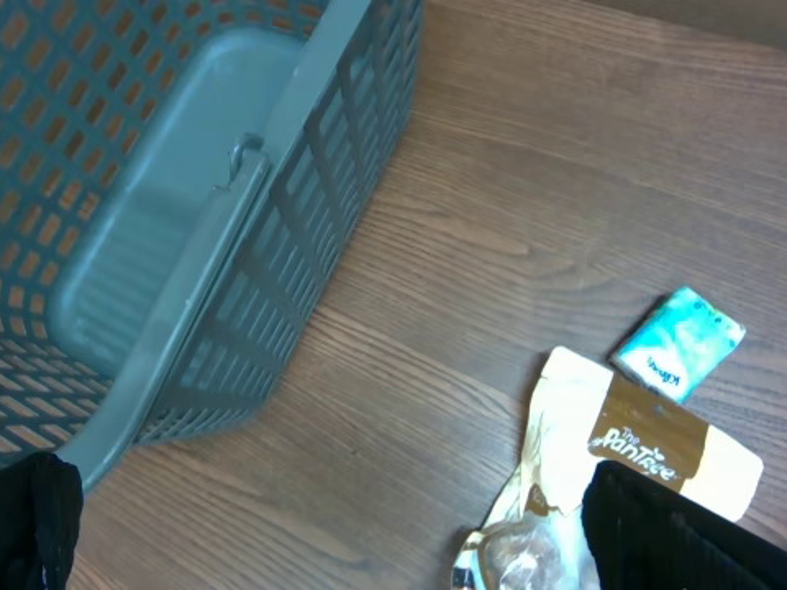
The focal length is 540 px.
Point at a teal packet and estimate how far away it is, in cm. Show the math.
Location: (687, 336)
Edges: (643, 384), (714, 309)
Size in the image = √((714 − 643)² + (384 − 309)²) = 103 px
Real size ≈ 7.5 cm
Distance from the camera = focal length × real size / size in the image = 540 × 7.5 / 103 = 39.3 cm
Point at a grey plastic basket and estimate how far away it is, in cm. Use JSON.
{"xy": [92, 164], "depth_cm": 47.2}
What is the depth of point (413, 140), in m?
0.495
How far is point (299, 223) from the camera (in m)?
0.289
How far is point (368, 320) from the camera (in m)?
0.456
